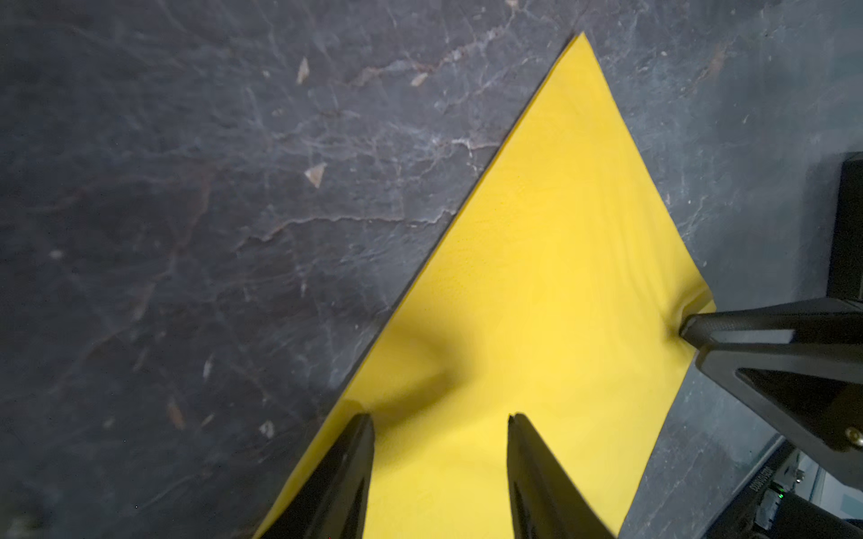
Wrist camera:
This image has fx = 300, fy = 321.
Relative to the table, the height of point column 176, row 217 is 0.0 inches.
